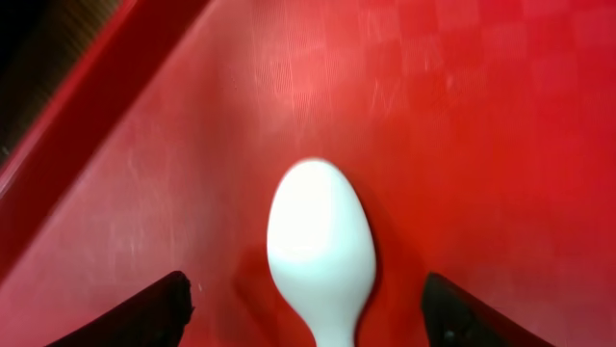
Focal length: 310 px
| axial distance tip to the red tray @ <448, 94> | 3.2 cm |
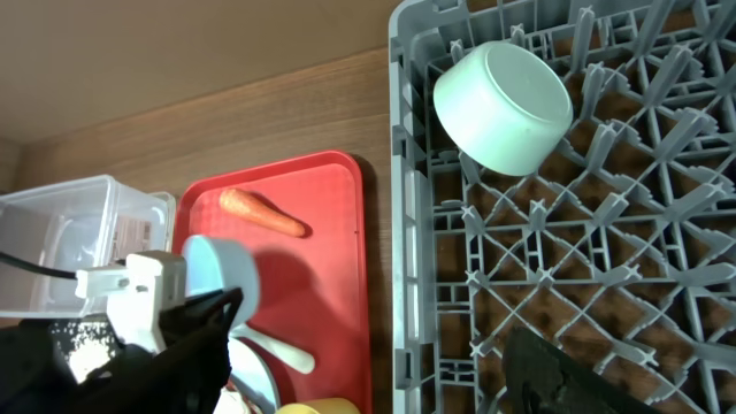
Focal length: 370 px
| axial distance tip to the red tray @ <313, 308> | 27.2 cm |
